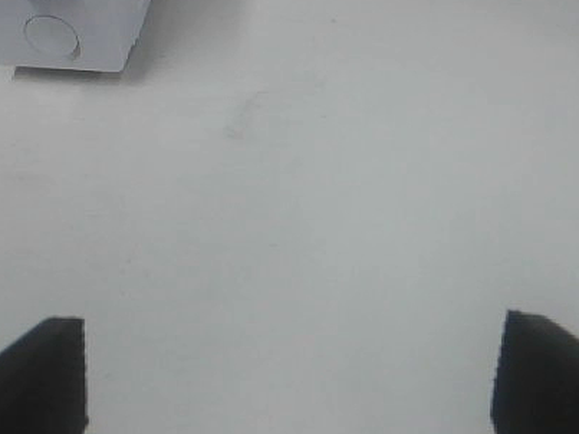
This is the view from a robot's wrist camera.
Determine whether the round button at (x=51, y=35) is wider than 1 cm. True or false?
Answer:
true
What's the depth to the round button at (x=51, y=35)? Tell me briefly.
Answer:
Roughly 49.8 cm from the viewpoint.
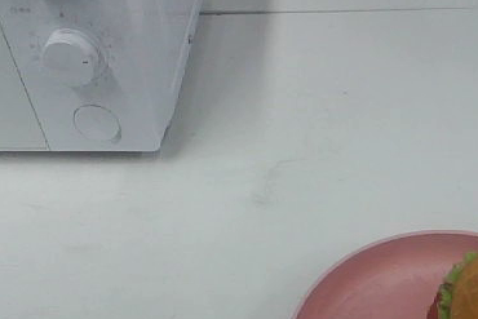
What's the depth to the round button at (x=94, y=122)? Tell me briefly.
Answer:
Roughly 50.8 cm from the viewpoint.
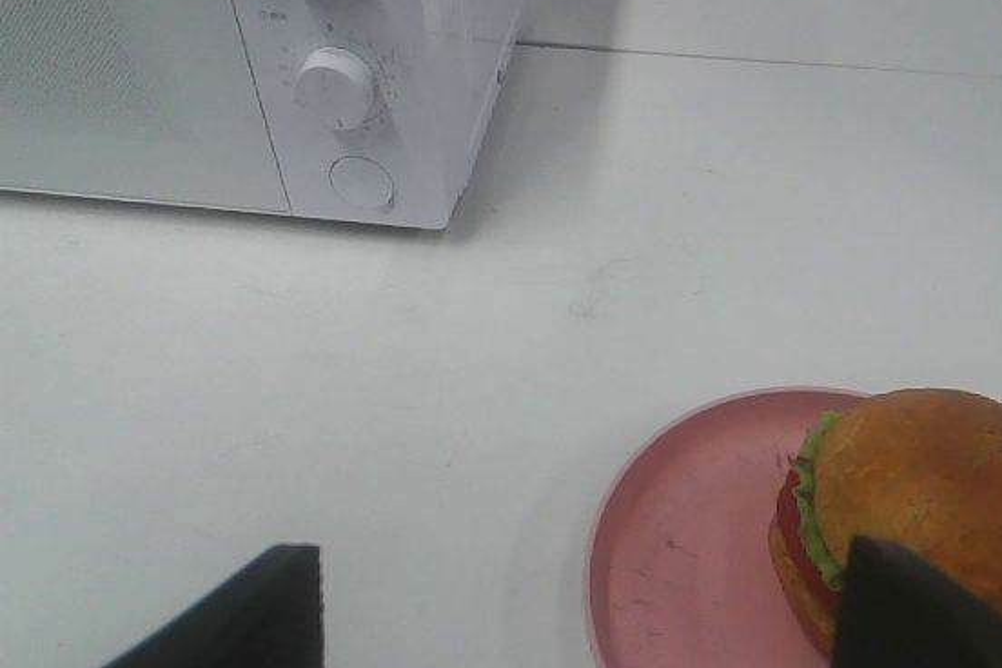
What's the depth to the round button at (x=360, y=180)? Tell me briefly.
Answer:
Roughly 50.8 cm from the viewpoint.
